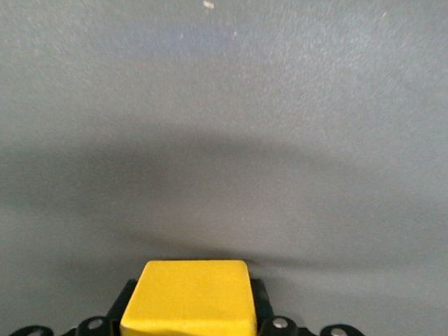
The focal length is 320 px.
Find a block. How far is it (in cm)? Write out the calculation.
Pixel: (189, 314)
Endpoints: (120, 322), (256, 322)
Size in the image = 256 − 120 = 136 px
Real size ≈ 4.7 cm
Distance = focal length × real size ÷ size in the image = 320 × 4.7 ÷ 136 = 11.1 cm
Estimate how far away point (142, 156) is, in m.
0.155
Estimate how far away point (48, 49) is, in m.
0.146
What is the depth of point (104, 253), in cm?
16.6
